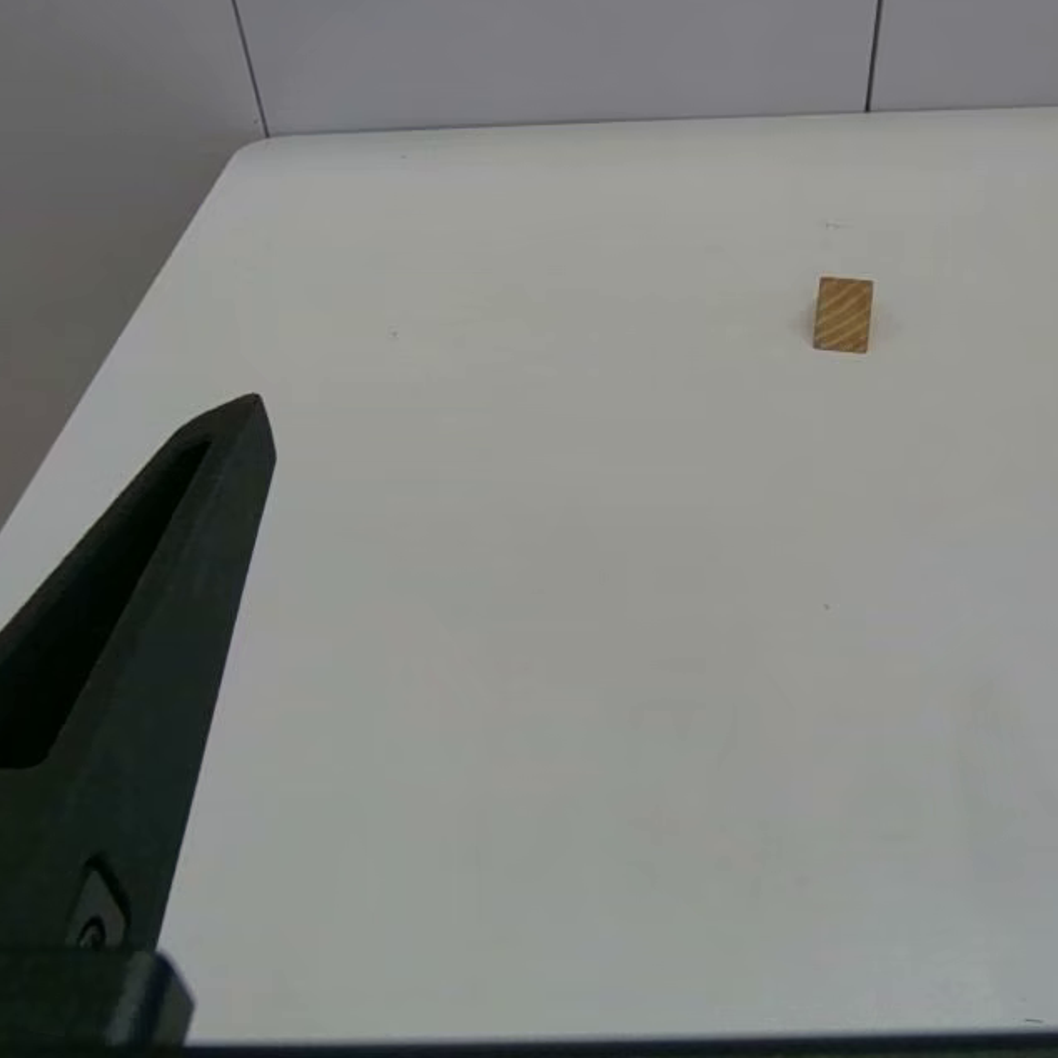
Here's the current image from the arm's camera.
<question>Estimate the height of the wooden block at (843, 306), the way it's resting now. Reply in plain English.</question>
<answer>It stands 2.2 centimetres high.</answer>
